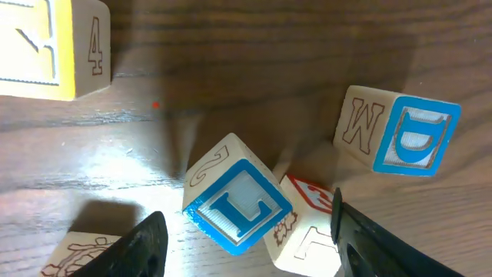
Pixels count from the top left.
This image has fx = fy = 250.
quick check: the yellow-faced cube at x=55, y=54 left or right of the tool tip
Format: JSON
Answer: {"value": "left"}
For alignment with the yellow-faced cube at x=55, y=54, how much vertical motion in the tool frame does the gripper need (inches)? Format: JSON Positive means down.
Answer: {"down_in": -2.5}
